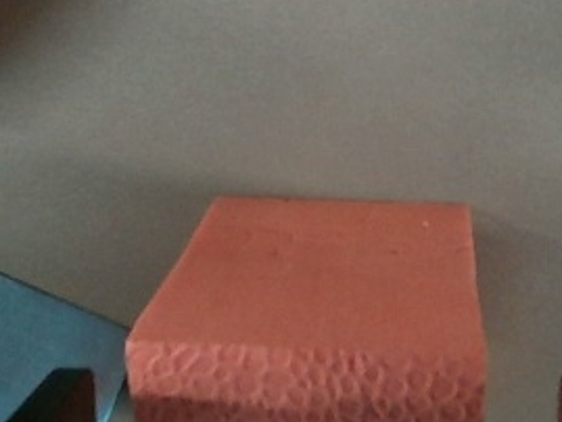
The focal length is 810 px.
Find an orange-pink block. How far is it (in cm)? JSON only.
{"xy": [310, 364], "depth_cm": 13.3}
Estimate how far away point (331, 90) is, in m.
0.18
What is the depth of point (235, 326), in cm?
13.9
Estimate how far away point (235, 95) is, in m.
0.18
